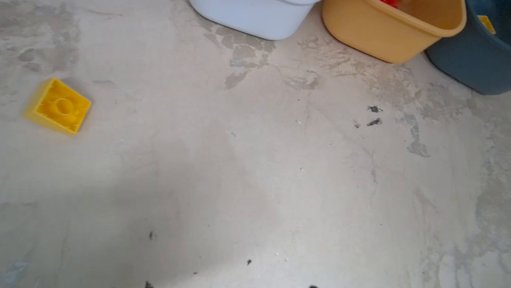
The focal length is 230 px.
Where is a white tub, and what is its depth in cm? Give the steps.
Position in the image: (262, 10)
Opposite edges: (192, 6), (312, 6)
Size in pixels = 312 − 192 = 120 px
Real size ≈ 12.8 cm
Depth = focal length × real size ÷ size in pixels = 230 × 12.8 ÷ 120 = 24.5 cm
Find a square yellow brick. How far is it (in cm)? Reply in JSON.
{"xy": [58, 107], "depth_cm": 18.6}
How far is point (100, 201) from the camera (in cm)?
19.2
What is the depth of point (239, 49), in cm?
26.6
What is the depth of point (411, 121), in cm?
29.4
